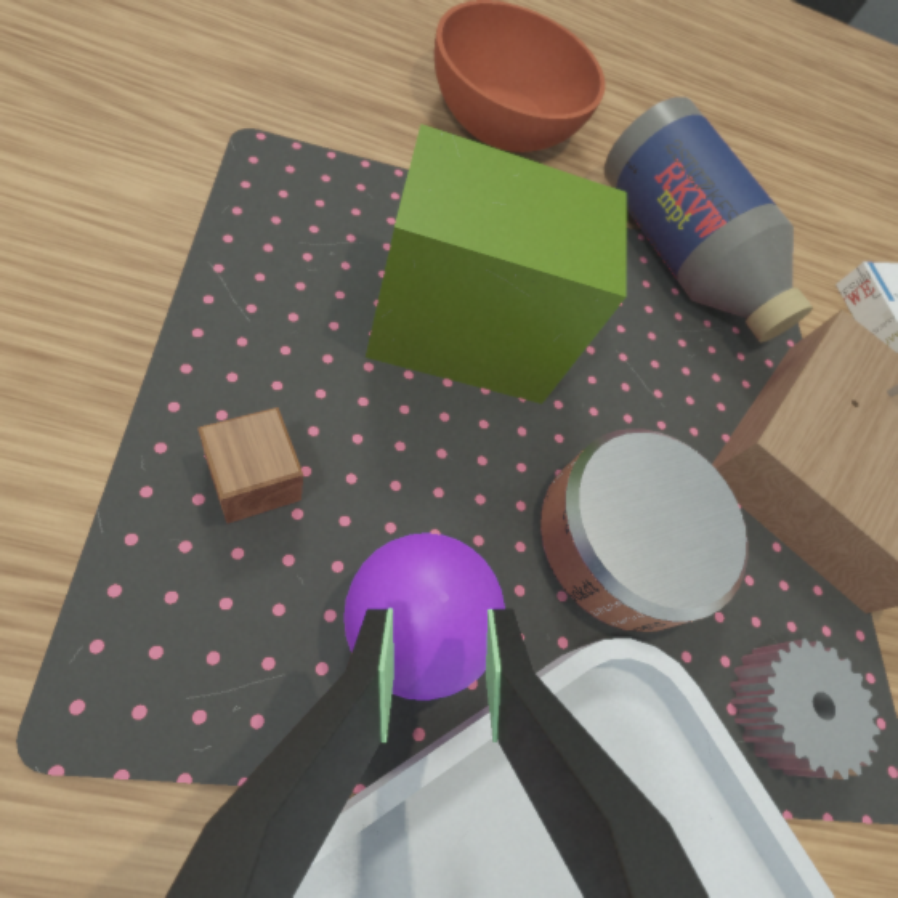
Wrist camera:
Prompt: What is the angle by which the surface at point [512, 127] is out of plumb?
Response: about 12°

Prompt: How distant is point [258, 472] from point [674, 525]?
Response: about 16.7 cm

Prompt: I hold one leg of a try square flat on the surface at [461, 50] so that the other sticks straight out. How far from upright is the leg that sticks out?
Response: about 59°

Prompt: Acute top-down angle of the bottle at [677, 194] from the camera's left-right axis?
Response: about 63°

